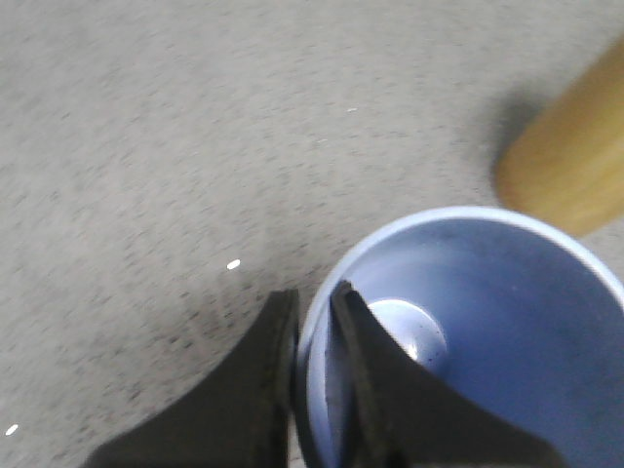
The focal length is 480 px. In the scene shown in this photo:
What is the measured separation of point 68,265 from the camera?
0.896 feet

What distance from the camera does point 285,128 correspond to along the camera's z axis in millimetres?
332

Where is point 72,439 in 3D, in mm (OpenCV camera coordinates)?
(-119, 112, 238)

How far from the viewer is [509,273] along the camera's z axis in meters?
0.138

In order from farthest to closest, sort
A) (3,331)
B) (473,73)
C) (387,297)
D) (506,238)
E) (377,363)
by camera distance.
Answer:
(473,73) > (3,331) > (387,297) > (506,238) > (377,363)

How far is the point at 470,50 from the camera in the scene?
0.387 meters

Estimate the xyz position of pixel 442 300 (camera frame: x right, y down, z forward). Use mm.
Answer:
(47, 32, 173)

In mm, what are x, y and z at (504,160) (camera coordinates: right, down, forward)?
(127, -34, 318)

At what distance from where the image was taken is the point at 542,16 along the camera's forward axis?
0.415 metres

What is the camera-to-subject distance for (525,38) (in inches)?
15.75

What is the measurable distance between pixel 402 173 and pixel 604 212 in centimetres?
12.0

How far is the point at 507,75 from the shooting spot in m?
0.380

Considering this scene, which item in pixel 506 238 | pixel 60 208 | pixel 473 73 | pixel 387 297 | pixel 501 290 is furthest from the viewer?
pixel 473 73

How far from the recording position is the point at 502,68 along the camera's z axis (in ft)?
1.254

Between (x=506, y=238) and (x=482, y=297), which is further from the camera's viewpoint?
(x=482, y=297)

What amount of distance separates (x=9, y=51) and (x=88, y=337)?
0.208 metres

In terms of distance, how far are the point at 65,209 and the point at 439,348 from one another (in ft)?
0.747

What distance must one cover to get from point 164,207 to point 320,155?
10.8cm

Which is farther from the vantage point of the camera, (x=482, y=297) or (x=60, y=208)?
(x=60, y=208)

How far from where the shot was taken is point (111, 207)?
29.1 cm

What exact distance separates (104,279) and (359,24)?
0.267m

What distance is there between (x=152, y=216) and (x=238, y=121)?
3.49 inches

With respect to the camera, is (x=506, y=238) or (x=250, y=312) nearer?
(x=506, y=238)
